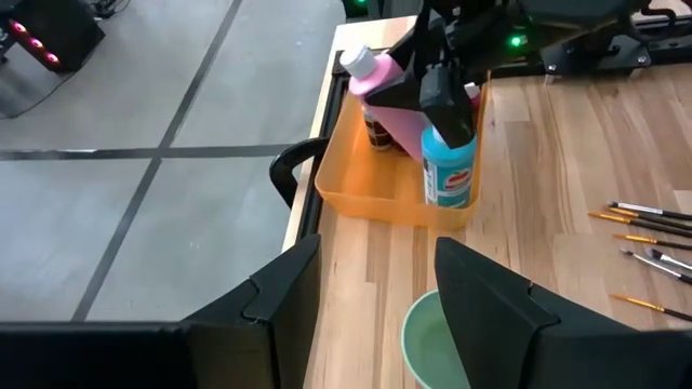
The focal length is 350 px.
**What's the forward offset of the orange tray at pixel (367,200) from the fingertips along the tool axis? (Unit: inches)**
I'd say 11.0 in.

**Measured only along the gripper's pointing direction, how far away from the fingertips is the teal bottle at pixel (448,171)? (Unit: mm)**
220 mm in the pointing direction.

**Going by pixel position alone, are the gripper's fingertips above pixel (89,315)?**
Yes.

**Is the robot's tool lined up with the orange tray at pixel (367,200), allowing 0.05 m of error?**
no

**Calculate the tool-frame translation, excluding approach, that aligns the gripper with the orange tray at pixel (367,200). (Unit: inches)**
Shift 0.4 in to the right and 3.3 in down.

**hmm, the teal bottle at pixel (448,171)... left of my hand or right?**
The teal bottle at pixel (448,171)? right.

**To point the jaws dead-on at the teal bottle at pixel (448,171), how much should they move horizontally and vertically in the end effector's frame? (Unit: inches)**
The alignment correction needed for the teal bottle at pixel (448,171) in the gripper's own frame is 3.2 in to the right and 1.3 in down.

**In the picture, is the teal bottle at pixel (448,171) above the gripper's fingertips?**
Yes.

